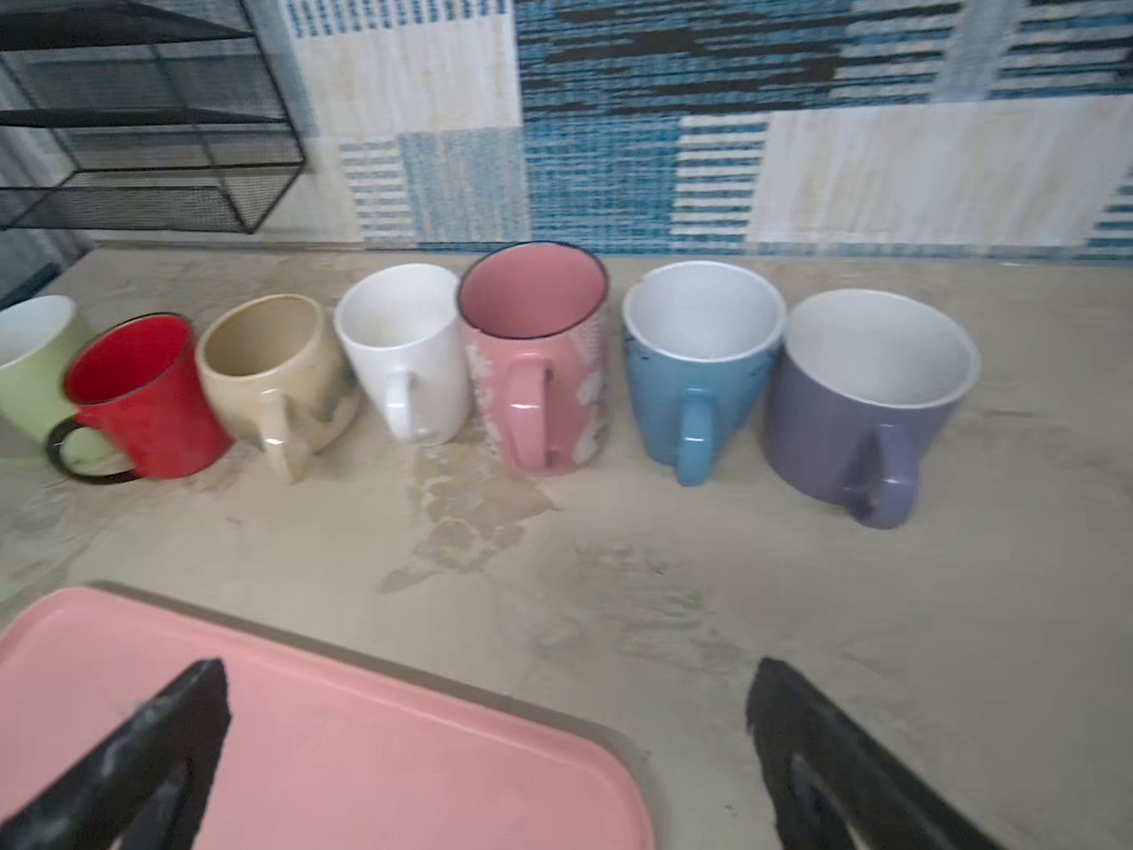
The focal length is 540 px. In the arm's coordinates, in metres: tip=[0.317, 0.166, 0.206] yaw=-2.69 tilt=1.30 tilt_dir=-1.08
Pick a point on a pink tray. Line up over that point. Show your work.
Pink tray: pixel (314, 748)
Where the gripper would land: below the picture
Offset right in the picture ~ -0.115 m
Offset up in the picture ~ 0.050 m
Picture right, in the arm's axes = (cos(yaw), sin(yaw)) = (cos(-2.69), sin(-2.69)) = (-0.900, -0.436)
Picture up, in the arm's axes = (-sin(yaw), cos(yaw)) = (0.436, -0.900)
Move = offset right * picture right + offset up * picture up = -0.115 * (-0.900, -0.436) + 0.050 * (0.436, -0.900) = (0.125, 0.005) m
New position = tip + move = (0.317, 0.166) + (0.125, 0.005) = (0.442, 0.171) m
Length of the move = sqrt(0.125**2 + 0.005**2) = 0.125 m
Lined up to begin with (within 0.02 m)? 0.125 >= 0.02, so no
